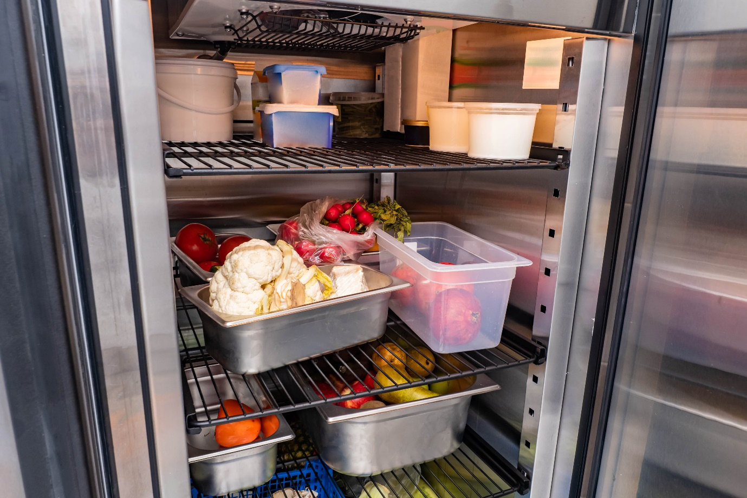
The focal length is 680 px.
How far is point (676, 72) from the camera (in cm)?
95.3
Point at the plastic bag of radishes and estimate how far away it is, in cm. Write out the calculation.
Location: (330, 230)
Edges: (277, 236), (380, 224)
Apparent size = √((380 - 277)² + (236 - 224)²) = 104 px
Actual size ≈ 20.6 cm
Distance from the camera = focal length · actual size / apparent size = 680 · 20.6 / 104 = 134.7 cm
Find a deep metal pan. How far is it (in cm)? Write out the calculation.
Location: (294, 326)
Edges: (205, 343), (409, 285)
Apparent size = √((409 - 205)² + (343 - 285)²) = 212 px
Actual size ≈ 32.6 cm
Distance from the camera = focal length · actual size / apparent size = 680 · 32.6 / 212 = 104.6 cm
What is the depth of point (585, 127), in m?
1.042
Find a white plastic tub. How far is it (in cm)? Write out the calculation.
Location: (450, 287)
Edges: (377, 229), (501, 331)
Apparent size = √((501 - 377)² + (331 - 229)²) = 161 px
Actual size ≈ 27.0 cm
Distance from the camera = focal length · actual size / apparent size = 680 · 27.0 / 161 = 114.0 cm
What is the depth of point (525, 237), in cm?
117.3
